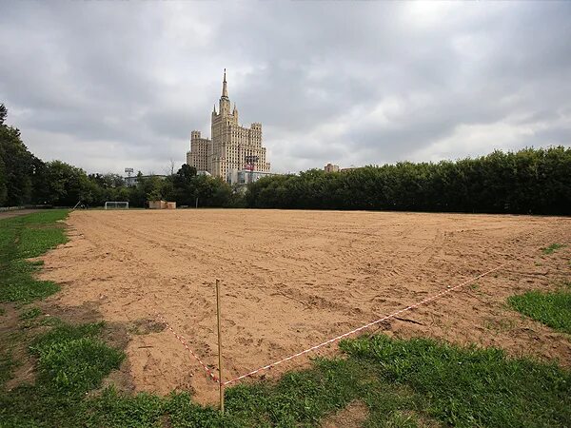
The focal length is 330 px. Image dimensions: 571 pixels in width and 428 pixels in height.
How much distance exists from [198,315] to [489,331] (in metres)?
4.49

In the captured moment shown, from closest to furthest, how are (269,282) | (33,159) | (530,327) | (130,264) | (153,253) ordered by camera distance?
(530,327) < (269,282) < (130,264) < (153,253) < (33,159)

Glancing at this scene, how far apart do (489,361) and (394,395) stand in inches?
51.7

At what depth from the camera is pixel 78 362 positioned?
393cm

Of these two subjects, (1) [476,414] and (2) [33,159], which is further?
(2) [33,159]

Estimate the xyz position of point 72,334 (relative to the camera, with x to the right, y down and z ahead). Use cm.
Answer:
(-306, 173, 479)

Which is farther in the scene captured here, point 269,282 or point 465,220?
point 465,220

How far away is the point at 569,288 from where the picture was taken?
6062mm

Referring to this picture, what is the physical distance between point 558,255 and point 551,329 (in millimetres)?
5195

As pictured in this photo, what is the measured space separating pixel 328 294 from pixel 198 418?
160 inches

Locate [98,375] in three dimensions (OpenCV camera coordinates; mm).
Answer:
(-2089, 1802, 3717)

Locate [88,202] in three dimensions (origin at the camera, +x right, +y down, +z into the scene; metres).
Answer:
(-45.53, -2.76, 77.06)

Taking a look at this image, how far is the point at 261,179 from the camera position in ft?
235

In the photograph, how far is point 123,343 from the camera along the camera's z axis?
4617mm

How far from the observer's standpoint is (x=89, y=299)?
6.73 metres

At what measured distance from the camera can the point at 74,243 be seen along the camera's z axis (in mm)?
15023

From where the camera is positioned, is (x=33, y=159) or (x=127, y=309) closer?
(x=127, y=309)

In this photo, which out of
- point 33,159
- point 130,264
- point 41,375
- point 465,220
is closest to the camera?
point 41,375

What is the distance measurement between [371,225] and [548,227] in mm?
7920

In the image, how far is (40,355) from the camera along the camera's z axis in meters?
4.16

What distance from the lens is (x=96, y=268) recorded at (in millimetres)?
9719

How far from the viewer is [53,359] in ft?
13.0

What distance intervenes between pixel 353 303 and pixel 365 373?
2.39m
